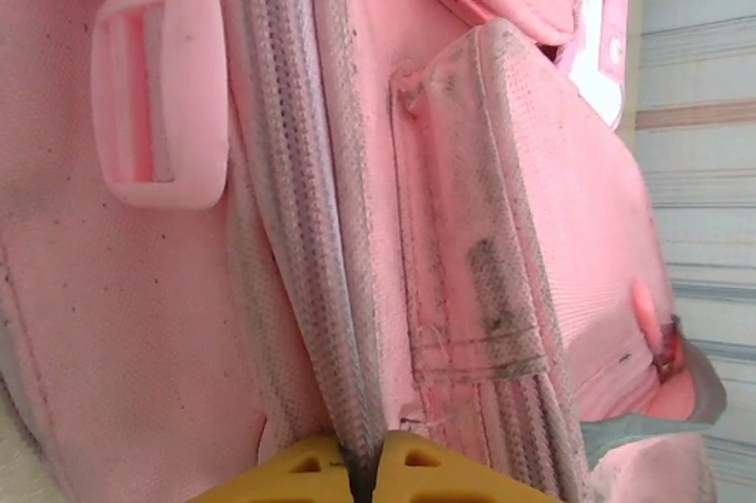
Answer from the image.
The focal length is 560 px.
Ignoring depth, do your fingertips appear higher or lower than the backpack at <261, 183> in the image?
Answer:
Lower
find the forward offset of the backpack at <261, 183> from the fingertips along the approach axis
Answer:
1.1 centimetres
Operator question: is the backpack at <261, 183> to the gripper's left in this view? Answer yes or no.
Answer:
Yes
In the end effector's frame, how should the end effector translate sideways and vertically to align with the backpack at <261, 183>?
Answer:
1.6 centimetres to the left, 4.6 centimetres up
